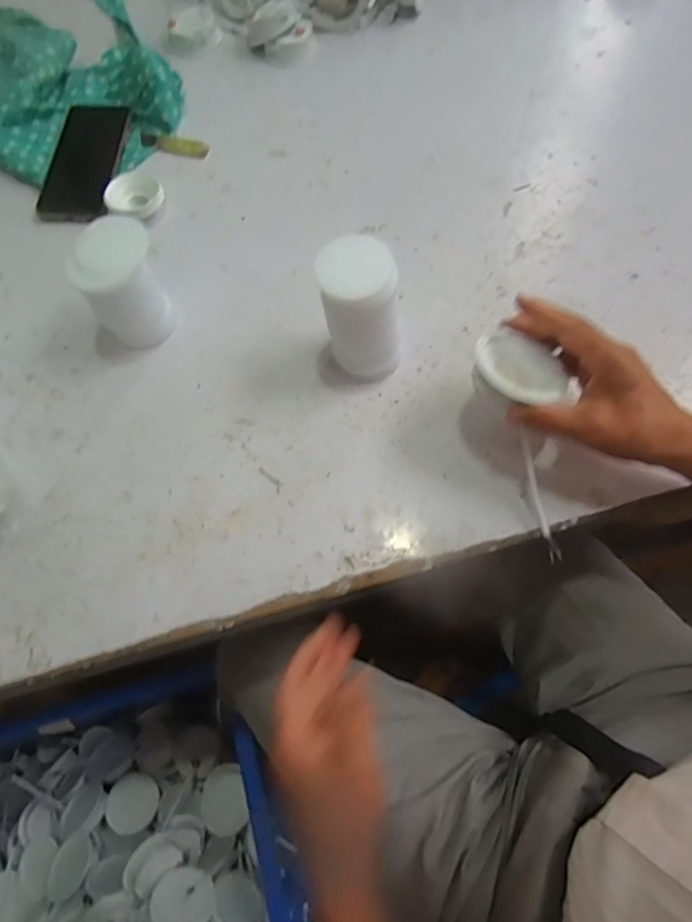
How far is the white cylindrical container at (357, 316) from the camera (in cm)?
43.7
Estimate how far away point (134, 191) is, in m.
0.552
